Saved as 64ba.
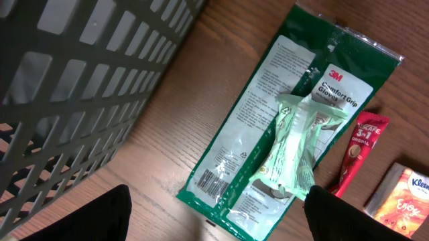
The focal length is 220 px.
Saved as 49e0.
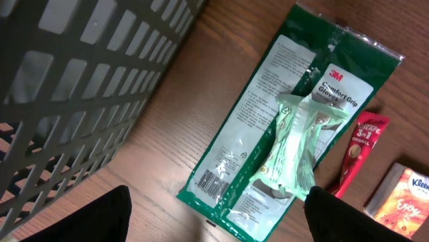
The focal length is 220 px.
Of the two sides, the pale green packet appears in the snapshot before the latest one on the right.
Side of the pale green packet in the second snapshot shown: right.
